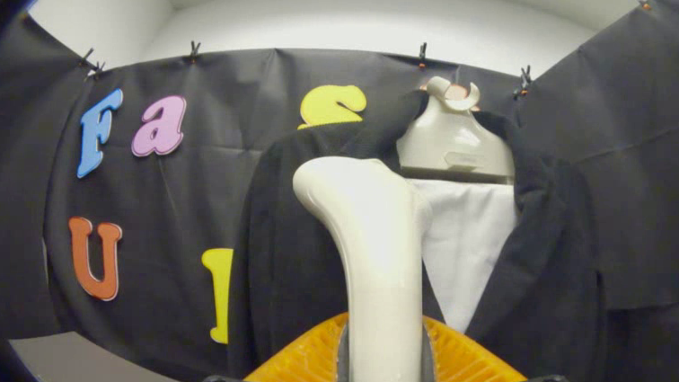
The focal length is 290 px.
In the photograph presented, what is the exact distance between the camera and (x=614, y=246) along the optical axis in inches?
14.37

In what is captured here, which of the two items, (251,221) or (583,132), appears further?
(583,132)

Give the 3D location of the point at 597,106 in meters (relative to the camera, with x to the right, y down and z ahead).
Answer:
(0.581, -0.239, 0.438)

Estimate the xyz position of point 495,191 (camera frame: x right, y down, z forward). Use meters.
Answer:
(0.142, -0.001, 0.238)

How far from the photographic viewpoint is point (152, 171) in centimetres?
70.6

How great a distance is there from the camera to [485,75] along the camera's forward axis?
33.52 inches

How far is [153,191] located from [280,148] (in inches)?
25.12

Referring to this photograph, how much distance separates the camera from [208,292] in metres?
0.647

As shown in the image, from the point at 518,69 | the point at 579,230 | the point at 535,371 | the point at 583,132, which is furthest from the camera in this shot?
the point at 518,69

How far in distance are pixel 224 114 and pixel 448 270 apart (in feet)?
2.479

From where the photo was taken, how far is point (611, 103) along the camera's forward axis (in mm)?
391

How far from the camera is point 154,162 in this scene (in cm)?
71.2

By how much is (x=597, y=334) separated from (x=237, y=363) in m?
0.378

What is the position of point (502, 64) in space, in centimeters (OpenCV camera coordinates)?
(63.7, -61.2, 93.8)

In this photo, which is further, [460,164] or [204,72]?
[204,72]

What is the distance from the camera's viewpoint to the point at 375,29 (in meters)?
1.050

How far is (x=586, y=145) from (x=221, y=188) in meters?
0.914

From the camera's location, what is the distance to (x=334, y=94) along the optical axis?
775mm

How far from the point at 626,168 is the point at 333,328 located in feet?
2.065

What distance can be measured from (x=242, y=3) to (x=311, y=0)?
411 mm

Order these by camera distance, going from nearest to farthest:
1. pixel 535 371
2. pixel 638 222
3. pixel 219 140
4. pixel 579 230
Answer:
pixel 535 371, pixel 579 230, pixel 638 222, pixel 219 140

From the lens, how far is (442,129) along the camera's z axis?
10.86 inches

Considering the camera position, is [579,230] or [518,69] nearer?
[579,230]
